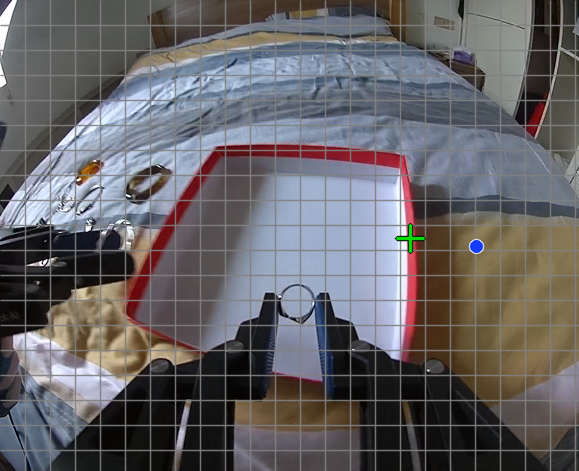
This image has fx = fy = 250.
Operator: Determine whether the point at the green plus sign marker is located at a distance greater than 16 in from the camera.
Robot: No.
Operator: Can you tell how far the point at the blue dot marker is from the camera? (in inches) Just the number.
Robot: 6.9
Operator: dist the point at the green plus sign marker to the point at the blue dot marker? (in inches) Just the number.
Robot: 3.2
